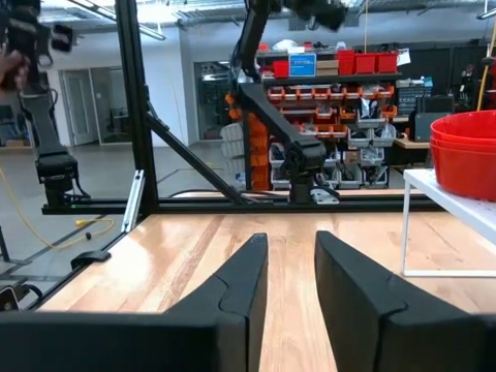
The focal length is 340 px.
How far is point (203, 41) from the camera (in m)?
4.62
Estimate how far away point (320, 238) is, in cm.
10.1
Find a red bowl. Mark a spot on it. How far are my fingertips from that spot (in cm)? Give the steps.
Where the fingertips would meet: pixel (287, 244), depth ≈ 10.9 cm
Red bowl: pixel (487, 176), depth ≈ 29.4 cm
Forward = object depth − fingertip depth = 29.4 − 10.9 = 18.5 cm
Right of the fingertips ≈ 19.6 cm
Down from the fingertips ≈ -2.8 cm
Distance = √(forward² + right² + down²) = √(18.5² + 19.6² + (-2.8)²) = 27.1 cm
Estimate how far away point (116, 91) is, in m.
4.56
